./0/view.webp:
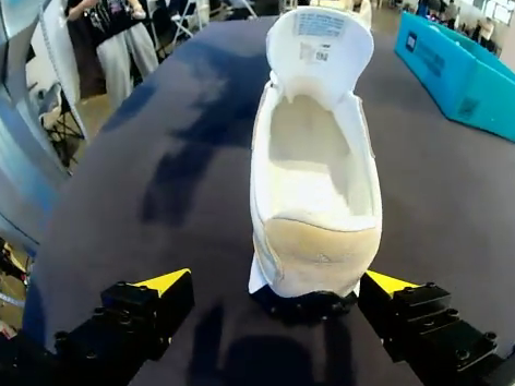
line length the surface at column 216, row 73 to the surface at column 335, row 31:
346 millimetres
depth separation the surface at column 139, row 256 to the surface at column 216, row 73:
206 millimetres
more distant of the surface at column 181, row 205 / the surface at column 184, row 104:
the surface at column 184, row 104
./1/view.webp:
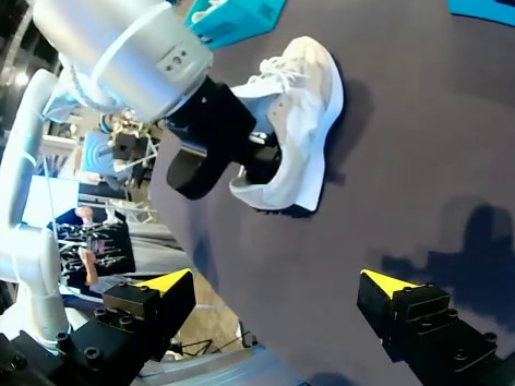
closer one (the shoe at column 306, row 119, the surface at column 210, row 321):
the shoe at column 306, row 119
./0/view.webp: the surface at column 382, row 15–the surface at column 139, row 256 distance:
6047 millimetres
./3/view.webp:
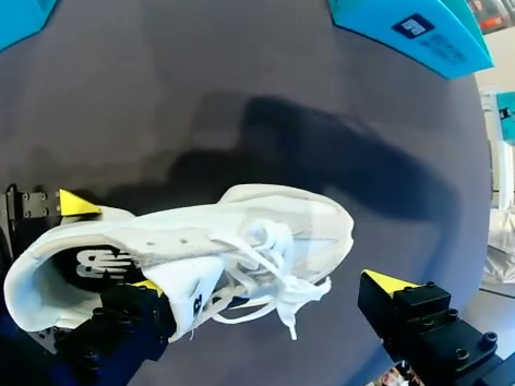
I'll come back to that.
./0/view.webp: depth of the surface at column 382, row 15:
3505 millimetres
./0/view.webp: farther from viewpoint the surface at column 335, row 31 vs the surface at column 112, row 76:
the surface at column 112, row 76
